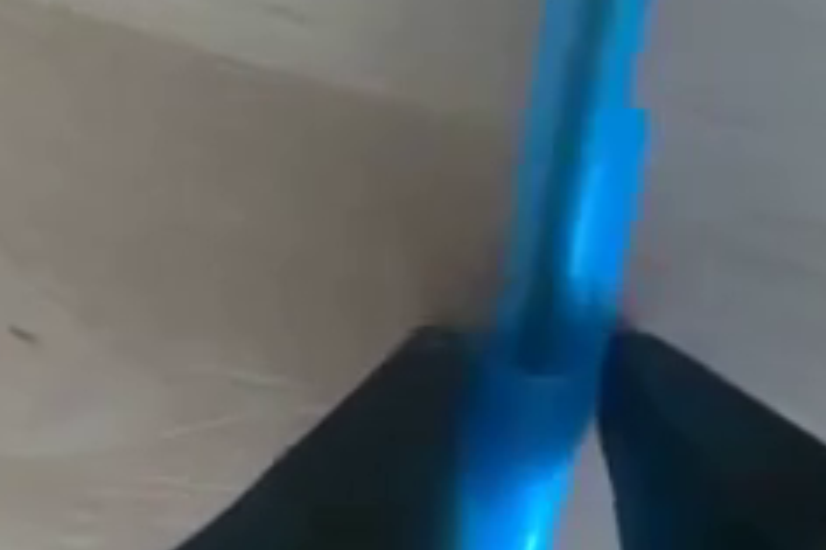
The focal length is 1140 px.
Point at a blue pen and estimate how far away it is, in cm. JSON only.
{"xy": [586, 148], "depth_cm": 9.9}
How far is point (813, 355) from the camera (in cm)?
10.6
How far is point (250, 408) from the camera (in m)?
0.110
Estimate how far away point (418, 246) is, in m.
0.105
